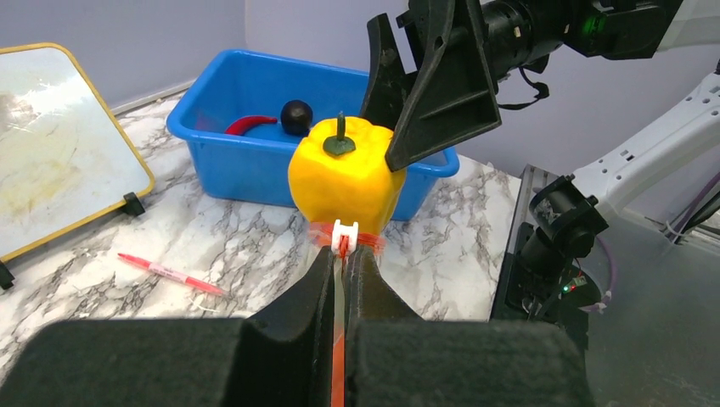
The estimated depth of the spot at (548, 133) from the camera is 74.9 cm.
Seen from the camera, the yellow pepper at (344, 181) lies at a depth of 22.1 cm.
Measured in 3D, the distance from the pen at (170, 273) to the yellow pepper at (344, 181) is 31.3 cm.
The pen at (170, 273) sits 42.9 cm from the camera.
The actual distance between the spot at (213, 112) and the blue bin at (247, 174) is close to 16.0 cm.
